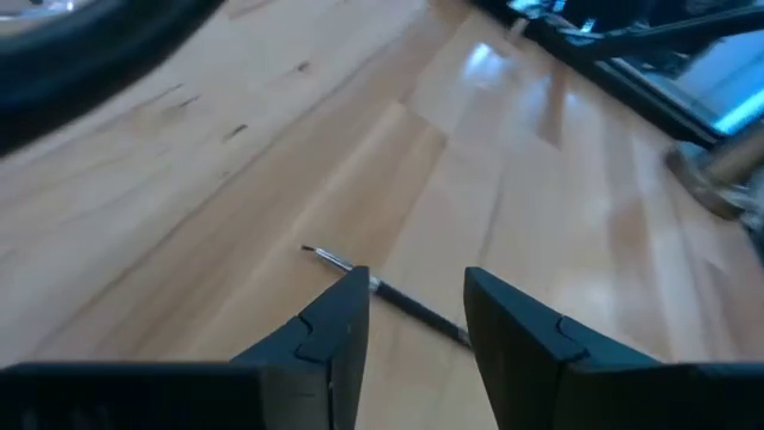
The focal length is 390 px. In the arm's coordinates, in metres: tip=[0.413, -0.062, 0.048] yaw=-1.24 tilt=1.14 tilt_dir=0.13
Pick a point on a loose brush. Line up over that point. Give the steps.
Loose brush: at (388, 290)
Where the gripper would land: (355, 359)
Offset right in the image ≈ 0.012 m
Offset up in the image ≈ 0.032 m
Image right, in the arm's axes = (cos(yaw), sin(yaw)) = (cos(-1.24), sin(-1.24)) = (0.325, -0.946)
Image up, in the arm's axes = (-sin(yaw), cos(yaw)) = (0.946, 0.325)
Move = offset right × image right + offset up × image up = 0.012 × (0.325, -0.946) + 0.032 × (0.946, 0.325) = (0.034, -0.001) m
New position = tip + move = (0.413, -0.062) + (0.034, -0.001) = (0.447, -0.063) m
Length of the move = √(0.034² + (-0.001)²) = 0.034 m
Lined up to begin with (within 0.02 m)? 0.034 ≥ 0.02, so no
